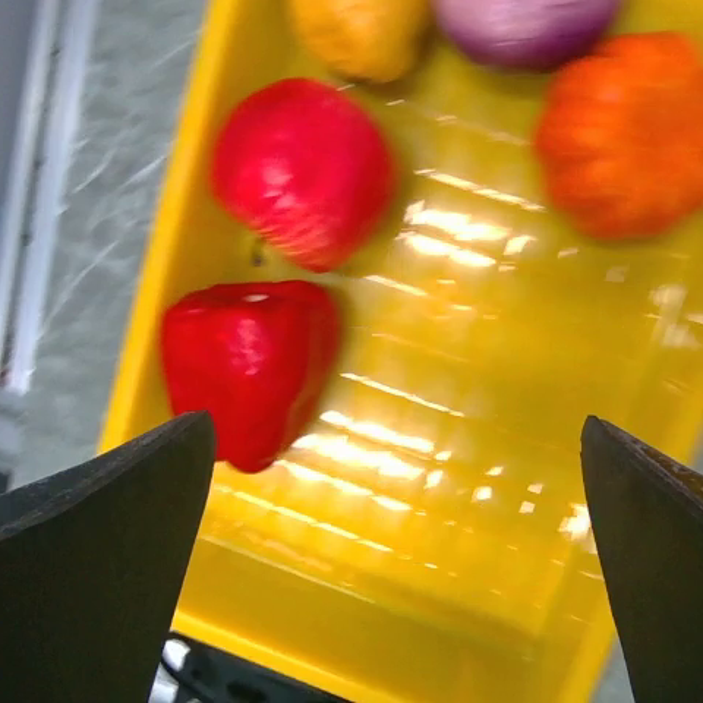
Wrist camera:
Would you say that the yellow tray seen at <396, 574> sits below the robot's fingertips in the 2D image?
yes

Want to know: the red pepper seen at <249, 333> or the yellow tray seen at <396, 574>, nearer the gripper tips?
red pepper

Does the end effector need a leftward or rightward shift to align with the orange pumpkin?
right

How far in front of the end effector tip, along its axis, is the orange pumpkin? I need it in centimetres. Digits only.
13.6

